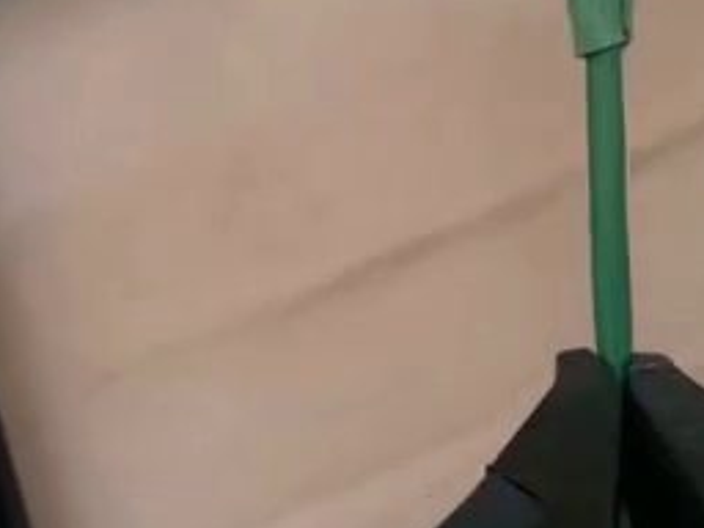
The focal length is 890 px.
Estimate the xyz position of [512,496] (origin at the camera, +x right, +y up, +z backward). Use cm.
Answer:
(1.3, -1.8, -6.9)

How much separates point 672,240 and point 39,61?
16.5cm

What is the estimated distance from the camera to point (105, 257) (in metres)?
0.227

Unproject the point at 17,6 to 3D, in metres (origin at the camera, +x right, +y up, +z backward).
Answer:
(-0.084, 0.067, -0.250)

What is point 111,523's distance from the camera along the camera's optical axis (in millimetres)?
210

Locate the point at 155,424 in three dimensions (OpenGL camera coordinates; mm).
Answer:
(-43, -36, -214)

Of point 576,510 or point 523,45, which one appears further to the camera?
point 523,45

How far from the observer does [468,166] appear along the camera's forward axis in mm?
215

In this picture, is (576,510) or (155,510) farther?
(155,510)

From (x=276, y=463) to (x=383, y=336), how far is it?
3.7cm

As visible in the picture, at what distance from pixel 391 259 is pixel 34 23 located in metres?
0.114

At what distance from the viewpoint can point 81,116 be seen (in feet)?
0.782

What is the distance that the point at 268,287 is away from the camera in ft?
0.711

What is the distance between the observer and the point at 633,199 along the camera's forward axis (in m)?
0.204

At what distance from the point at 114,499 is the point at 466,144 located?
11.4cm

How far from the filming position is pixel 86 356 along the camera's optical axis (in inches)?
8.72

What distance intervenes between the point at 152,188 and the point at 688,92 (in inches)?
5.24

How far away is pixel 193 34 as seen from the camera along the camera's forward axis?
0.239 meters

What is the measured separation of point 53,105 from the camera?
241 millimetres

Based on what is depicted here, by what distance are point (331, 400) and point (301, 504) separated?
0.077 ft

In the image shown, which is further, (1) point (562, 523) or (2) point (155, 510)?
(2) point (155, 510)
